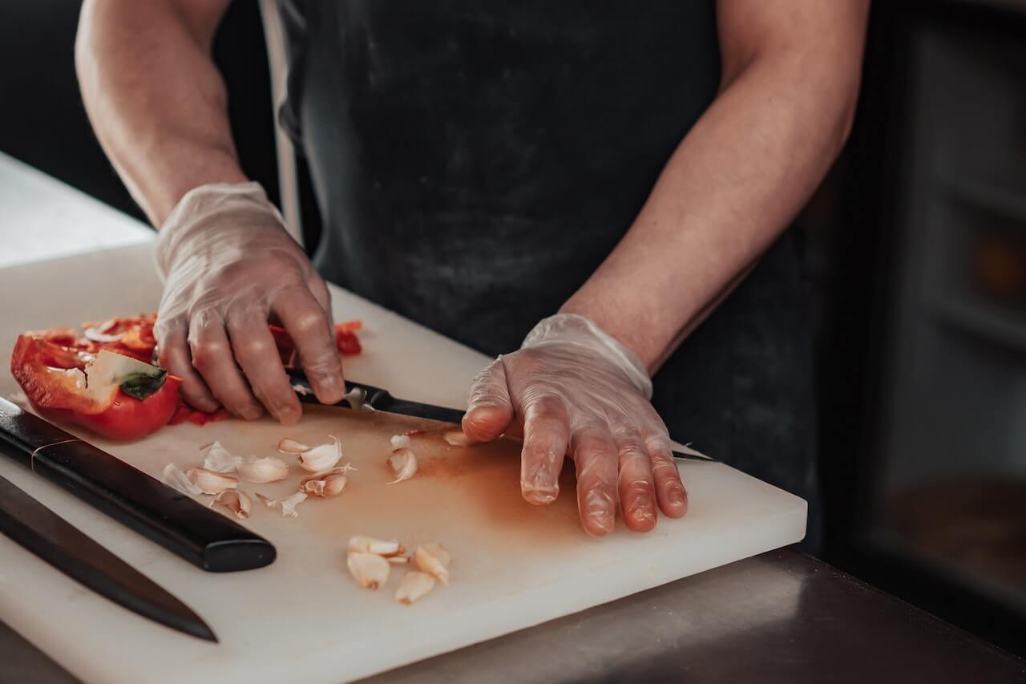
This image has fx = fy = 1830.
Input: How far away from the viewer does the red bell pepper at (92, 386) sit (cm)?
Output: 94.6 cm
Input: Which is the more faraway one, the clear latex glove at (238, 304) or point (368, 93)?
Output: point (368, 93)
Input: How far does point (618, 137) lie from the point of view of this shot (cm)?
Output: 116.0 cm
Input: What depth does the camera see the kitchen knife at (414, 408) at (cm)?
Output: 98.3 cm
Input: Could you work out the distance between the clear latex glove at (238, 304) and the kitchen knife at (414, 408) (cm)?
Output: 12.0 cm
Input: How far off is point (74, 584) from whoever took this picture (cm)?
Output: 82.7 cm
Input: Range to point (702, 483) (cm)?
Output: 93.6 cm
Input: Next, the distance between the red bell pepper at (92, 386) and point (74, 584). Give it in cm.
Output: 14.9 cm
